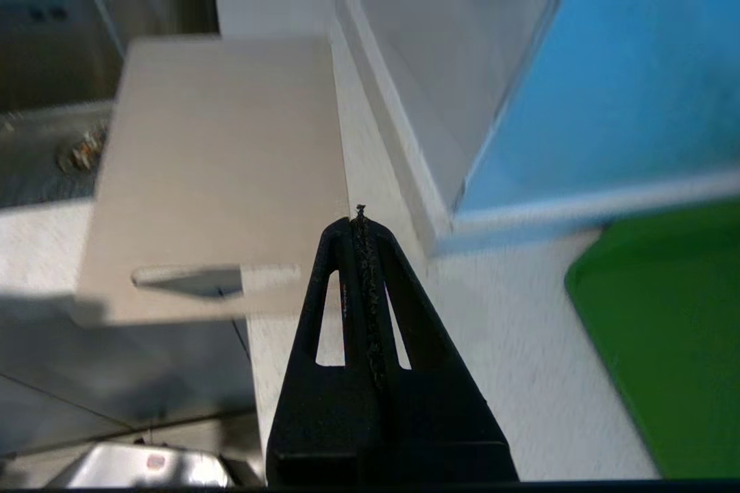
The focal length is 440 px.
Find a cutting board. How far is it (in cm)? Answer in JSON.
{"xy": [222, 180], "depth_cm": 45.8}
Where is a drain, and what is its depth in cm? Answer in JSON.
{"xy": [79, 153], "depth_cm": 73.2}
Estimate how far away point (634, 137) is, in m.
0.318
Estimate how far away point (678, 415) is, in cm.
34.0
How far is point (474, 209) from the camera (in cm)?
37.3
